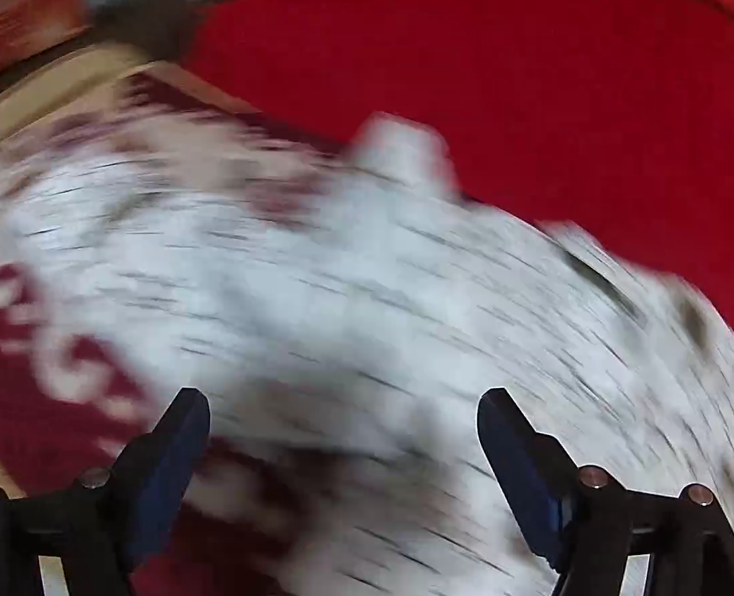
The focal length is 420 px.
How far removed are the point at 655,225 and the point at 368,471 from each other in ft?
1.51

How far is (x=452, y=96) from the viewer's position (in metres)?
0.44

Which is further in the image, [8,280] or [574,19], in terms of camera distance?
[574,19]

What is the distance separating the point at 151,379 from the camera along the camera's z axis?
202mm

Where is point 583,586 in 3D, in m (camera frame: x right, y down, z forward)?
(0.036, 0.047, 0.048)

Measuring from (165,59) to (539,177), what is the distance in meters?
0.54

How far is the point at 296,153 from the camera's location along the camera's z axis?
0.41m

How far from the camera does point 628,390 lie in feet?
0.89

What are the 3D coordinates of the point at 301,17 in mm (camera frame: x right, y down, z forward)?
(-84, -379, 456)

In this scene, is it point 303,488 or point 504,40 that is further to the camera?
point 504,40

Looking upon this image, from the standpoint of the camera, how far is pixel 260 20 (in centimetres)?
45.9

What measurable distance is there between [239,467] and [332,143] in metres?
0.37

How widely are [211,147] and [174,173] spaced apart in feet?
0.20

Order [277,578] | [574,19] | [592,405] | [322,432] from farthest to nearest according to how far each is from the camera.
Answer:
[574,19] → [592,405] → [322,432] → [277,578]

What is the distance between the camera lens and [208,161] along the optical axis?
0.36 meters

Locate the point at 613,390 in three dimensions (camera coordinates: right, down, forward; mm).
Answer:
(187, 71, 265)

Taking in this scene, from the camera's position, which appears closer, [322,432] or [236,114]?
[322,432]

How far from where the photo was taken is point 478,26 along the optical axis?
0.42 m

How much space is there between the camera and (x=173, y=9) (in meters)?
0.49

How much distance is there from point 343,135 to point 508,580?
450 millimetres

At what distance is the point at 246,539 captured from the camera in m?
0.16

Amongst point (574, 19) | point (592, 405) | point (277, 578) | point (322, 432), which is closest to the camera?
point (277, 578)

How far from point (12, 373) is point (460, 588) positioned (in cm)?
27.1
